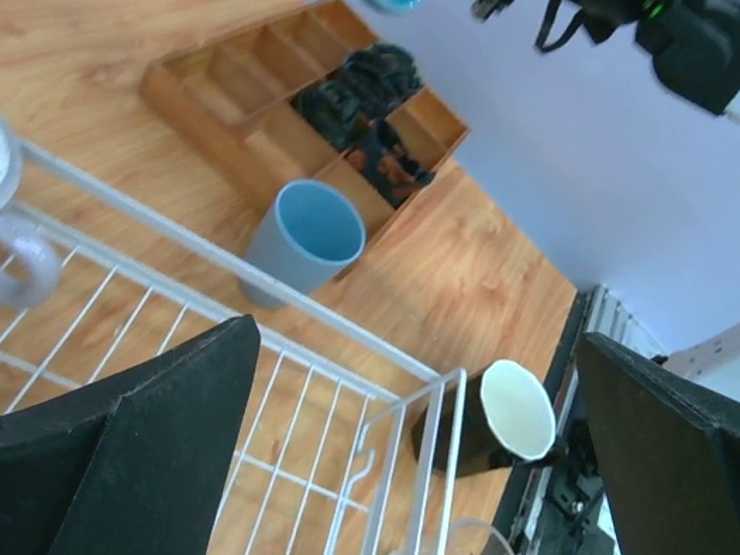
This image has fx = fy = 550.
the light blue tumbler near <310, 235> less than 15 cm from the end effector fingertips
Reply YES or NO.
NO
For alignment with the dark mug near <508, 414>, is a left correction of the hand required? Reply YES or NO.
NO
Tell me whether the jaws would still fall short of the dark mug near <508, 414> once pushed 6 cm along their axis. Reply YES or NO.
YES
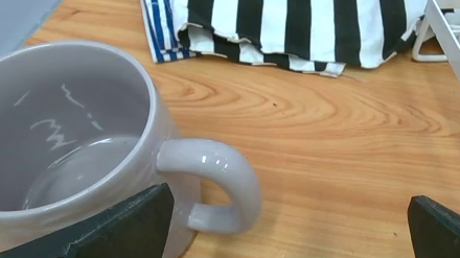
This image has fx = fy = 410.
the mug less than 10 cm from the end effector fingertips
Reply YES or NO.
NO
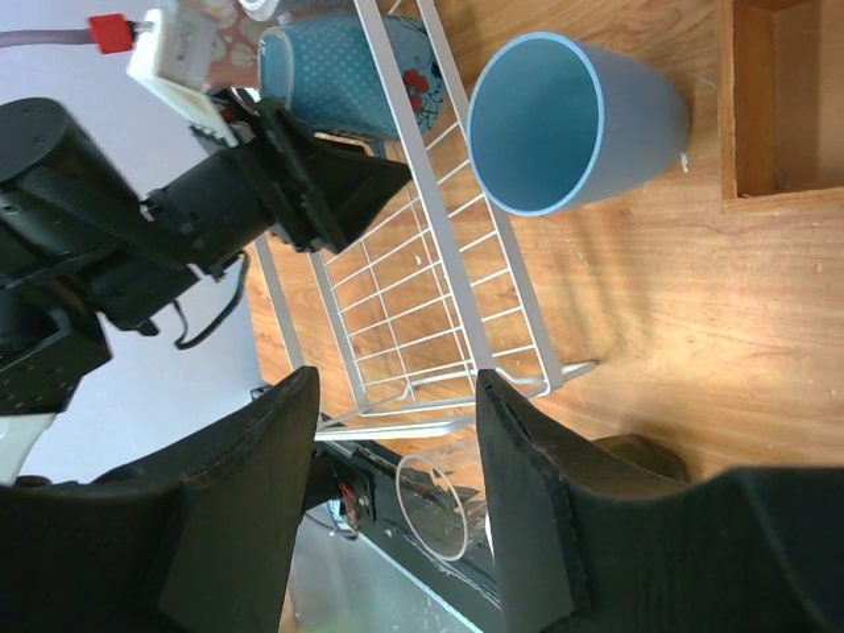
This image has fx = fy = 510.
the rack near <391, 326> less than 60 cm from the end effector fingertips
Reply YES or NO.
YES
